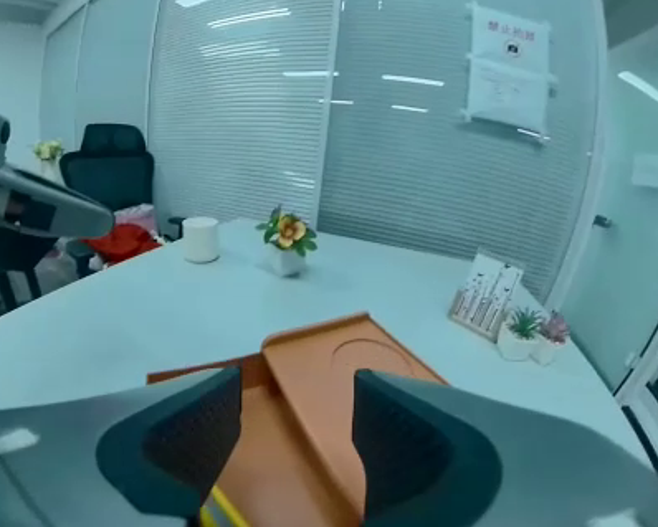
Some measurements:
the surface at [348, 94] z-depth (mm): 857
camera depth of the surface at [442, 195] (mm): 910
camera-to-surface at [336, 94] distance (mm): 867
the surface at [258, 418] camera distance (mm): 224
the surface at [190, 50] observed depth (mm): 902
